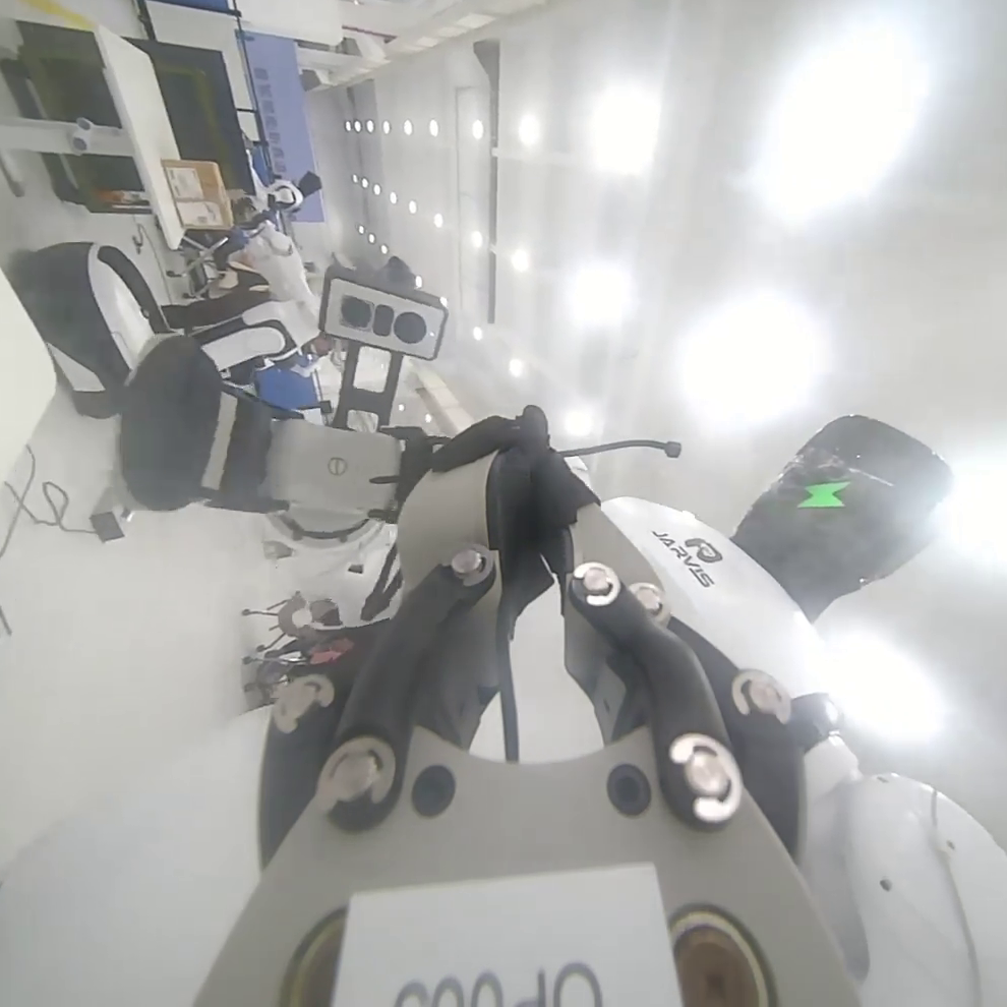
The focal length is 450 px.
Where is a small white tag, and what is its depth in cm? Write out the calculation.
Location: (584, 938)
Opposite edges: (344, 935), (668, 935)
Size in pixels = 668 - 344 = 324 px
True size ≈ 3.3 cm
Distance = focal length · true size / size in pixels = 450 · 3.3 / 324 = 4.6 cm
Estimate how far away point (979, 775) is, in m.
2.69
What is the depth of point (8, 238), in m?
1.85
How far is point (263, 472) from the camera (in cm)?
20.2
